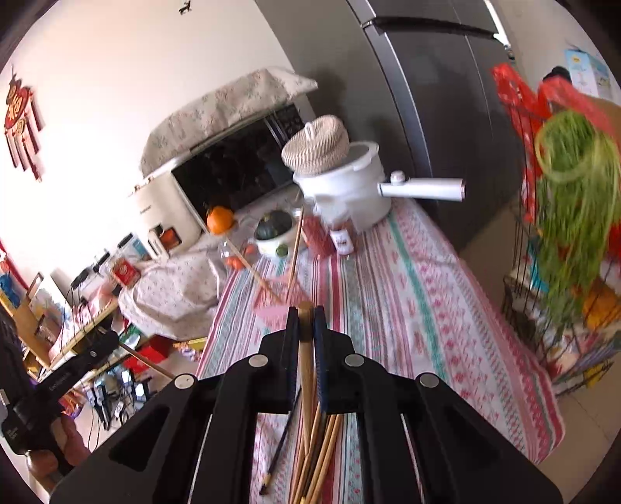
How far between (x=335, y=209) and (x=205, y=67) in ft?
2.979

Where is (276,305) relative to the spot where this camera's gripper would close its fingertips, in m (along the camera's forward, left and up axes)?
(0.256, 0.050, -0.044)

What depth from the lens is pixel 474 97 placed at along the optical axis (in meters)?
0.512

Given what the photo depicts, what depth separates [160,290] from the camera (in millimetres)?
767

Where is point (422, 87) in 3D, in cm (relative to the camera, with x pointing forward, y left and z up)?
(44.7, -29.8, 43.6)

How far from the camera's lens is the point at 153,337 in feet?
3.193

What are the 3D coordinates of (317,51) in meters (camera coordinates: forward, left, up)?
(0.614, -0.039, 0.726)

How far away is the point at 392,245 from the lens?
523 millimetres

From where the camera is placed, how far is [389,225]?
58.7 cm

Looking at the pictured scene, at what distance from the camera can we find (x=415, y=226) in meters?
0.536

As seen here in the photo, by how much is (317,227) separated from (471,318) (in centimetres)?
38.0

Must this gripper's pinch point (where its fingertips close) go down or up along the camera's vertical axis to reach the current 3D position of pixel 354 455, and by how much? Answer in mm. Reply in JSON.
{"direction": "down", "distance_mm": 222}

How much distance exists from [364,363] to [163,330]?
98.1 centimetres

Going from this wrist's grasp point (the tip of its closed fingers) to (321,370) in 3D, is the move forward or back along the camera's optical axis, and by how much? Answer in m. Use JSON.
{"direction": "back", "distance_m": 0.053}

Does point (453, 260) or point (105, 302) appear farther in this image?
point (105, 302)

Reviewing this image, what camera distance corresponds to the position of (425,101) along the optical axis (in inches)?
18.44

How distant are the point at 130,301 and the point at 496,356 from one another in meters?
1.089

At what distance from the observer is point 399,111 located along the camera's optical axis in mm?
526

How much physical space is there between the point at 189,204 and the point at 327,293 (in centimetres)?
51.4

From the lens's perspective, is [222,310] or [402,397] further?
[222,310]

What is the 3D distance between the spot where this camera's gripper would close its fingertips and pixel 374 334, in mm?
285

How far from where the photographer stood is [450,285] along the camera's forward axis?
1.219 ft

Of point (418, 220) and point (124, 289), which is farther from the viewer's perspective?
point (124, 289)

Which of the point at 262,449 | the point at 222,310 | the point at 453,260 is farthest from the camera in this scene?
the point at 222,310

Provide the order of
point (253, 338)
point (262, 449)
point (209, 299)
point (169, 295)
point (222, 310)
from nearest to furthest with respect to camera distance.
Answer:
point (262, 449), point (253, 338), point (222, 310), point (169, 295), point (209, 299)

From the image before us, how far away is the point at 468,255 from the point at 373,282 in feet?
1.885

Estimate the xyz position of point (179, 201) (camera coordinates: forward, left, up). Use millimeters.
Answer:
(773, 466, 200)
